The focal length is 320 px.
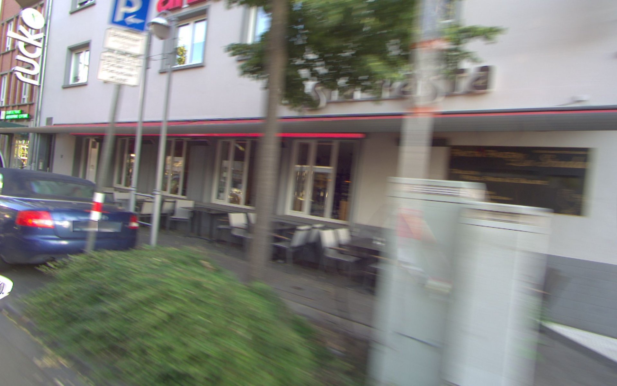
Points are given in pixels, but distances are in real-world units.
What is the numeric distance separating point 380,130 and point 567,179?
3.06 meters

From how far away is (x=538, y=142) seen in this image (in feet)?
16.6

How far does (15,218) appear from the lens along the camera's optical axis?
400 cm

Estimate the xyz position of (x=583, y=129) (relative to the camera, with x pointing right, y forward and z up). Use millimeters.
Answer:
(2805, 3256, 710)

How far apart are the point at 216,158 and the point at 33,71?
11970 millimetres

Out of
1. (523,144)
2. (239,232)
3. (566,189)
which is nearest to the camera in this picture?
(566,189)

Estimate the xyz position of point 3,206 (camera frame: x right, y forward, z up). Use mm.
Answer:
(-4095, 4237, -61)

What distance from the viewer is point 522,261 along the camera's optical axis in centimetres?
177

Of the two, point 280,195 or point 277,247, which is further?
point 280,195

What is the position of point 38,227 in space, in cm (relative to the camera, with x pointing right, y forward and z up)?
(-343, 401, -32)

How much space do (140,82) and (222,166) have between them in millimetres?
5897

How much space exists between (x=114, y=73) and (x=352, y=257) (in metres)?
4.38

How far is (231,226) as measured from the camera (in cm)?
670

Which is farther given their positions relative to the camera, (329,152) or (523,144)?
(329,152)

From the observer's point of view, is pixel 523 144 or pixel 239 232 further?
pixel 239 232

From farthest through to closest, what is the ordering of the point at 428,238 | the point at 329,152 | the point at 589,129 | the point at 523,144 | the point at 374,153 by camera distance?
the point at 329,152 > the point at 374,153 > the point at 523,144 > the point at 589,129 > the point at 428,238

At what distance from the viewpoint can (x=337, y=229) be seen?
6.63m

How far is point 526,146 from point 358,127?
2.90 meters

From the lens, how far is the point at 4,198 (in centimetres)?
441

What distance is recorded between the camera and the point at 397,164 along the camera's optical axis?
20.2ft

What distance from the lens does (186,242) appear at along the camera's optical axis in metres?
7.63

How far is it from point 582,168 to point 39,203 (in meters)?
7.74

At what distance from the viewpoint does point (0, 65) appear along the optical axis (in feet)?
56.8
